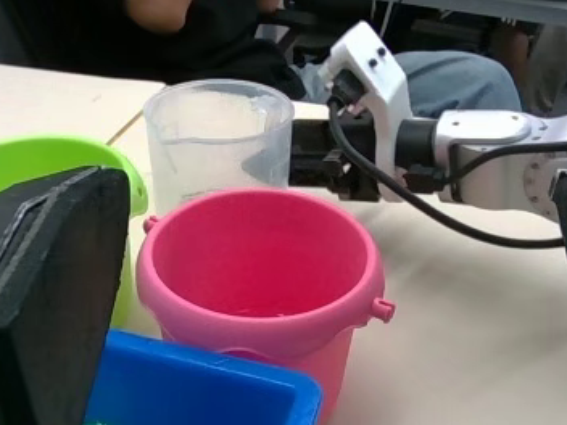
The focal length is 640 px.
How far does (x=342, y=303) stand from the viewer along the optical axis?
0.269m

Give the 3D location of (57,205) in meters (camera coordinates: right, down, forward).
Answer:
(-0.026, -0.001, 0.074)

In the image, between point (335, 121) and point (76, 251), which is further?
point (335, 121)

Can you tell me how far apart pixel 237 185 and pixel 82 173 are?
287 millimetres

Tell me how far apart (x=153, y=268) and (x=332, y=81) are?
0.188 meters

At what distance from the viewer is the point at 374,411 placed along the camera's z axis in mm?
330

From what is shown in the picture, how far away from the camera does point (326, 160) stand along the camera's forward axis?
1.378 ft

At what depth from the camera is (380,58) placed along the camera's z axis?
405mm

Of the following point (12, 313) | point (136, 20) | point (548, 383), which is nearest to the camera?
point (12, 313)

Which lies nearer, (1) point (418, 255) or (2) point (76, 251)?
(2) point (76, 251)

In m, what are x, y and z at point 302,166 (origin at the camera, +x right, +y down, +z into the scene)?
(0.012, -0.032, 0.432)

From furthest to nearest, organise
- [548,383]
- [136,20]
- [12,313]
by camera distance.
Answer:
[136,20]
[548,383]
[12,313]

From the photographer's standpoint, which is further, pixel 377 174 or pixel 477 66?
pixel 477 66

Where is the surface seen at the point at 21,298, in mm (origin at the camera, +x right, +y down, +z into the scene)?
(-25, 8, 62)

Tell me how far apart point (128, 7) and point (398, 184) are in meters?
0.617

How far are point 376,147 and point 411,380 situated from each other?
150 millimetres

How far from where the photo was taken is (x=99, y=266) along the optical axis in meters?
0.084

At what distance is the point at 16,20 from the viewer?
87.5 centimetres

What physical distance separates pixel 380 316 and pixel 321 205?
7.3cm

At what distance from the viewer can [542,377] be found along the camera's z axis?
355 mm

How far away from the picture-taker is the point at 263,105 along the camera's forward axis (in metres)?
0.389

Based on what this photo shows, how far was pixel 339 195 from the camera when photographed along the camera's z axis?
0.446 m

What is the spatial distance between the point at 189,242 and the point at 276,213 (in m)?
0.049
